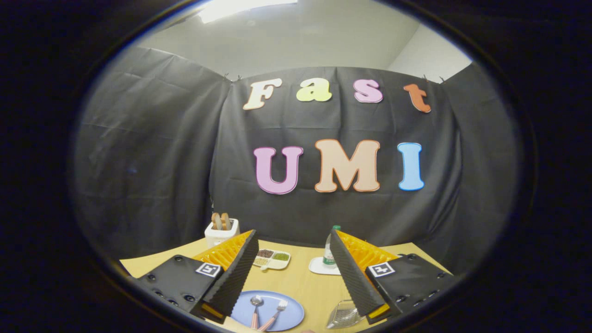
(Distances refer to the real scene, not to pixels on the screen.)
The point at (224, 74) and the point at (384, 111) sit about one hundred sixty-five centimetres from each other.
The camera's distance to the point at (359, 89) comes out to eighty-seven centimetres.
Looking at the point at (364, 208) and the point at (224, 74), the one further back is the point at (224, 74).
